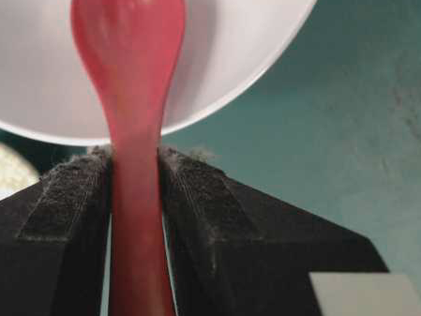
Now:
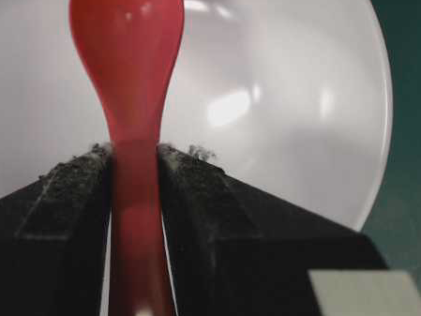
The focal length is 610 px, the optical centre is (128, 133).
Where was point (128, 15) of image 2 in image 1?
moved
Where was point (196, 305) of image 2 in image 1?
on the gripper
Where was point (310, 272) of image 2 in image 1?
on the gripper
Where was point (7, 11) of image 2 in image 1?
out of view
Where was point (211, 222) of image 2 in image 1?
on the gripper
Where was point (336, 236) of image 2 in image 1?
on the gripper
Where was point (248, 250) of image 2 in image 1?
on the gripper
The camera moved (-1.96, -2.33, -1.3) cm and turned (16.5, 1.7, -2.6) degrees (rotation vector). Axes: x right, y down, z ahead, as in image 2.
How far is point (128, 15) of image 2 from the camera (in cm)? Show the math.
Same point in image 1: it moved, so can't triangulate
Depth by eye ~ 16.2 cm
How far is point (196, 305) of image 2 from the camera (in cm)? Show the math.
Same point in image 1: it moves with the camera, so can't triangulate
Depth by eye ~ 10.4 cm
